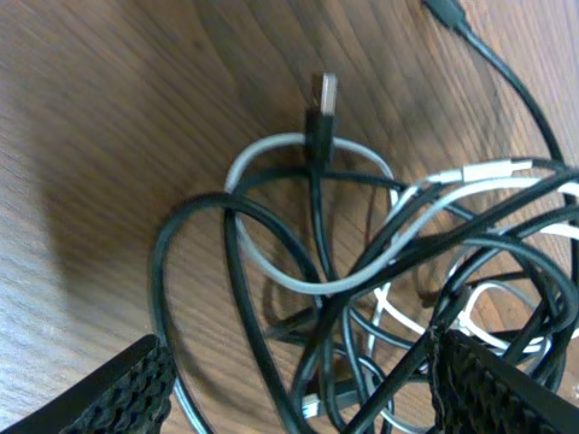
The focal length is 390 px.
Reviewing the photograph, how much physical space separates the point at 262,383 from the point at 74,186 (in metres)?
0.107

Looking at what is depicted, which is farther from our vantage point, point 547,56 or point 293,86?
point 547,56

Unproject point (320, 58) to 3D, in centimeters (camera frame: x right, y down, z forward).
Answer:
(1.2, -6.0, 14.8)

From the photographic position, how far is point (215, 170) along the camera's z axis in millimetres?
135

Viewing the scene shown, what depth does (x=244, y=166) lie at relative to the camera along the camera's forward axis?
5.47 inches

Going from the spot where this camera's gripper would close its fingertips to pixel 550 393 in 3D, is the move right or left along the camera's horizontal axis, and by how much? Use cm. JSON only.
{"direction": "right", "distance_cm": 4.0}

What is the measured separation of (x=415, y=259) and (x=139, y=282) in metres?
0.088

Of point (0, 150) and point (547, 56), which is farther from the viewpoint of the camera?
point (547, 56)

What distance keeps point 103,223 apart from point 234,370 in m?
0.078

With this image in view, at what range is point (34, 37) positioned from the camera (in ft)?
0.334

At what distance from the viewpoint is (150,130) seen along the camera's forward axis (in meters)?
0.121

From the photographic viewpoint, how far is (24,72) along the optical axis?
0.335 feet

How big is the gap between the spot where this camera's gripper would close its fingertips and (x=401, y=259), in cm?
4.2

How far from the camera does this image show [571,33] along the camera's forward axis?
242 millimetres

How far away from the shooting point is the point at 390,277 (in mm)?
114

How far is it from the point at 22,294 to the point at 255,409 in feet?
0.330

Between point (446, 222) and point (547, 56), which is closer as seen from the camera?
point (446, 222)

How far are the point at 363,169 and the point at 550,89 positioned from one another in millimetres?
162

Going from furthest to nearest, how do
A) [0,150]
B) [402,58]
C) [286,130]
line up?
[402,58], [286,130], [0,150]

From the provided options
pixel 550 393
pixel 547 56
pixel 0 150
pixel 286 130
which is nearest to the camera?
pixel 550 393

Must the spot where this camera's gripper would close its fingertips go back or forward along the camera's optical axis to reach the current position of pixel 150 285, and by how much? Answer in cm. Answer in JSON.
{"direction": "forward", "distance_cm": 3.5}

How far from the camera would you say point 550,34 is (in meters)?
0.229

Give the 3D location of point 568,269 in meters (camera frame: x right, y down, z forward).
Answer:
(0.228, 0.043, 0.310)

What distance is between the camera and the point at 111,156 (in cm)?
11.7

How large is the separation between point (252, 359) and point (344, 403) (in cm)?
5.6

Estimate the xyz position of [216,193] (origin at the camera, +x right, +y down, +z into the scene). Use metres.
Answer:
(-0.024, -0.008, 0.131)

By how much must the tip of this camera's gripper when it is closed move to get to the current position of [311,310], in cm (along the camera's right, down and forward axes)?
(0.7, 0.6, 7.2)
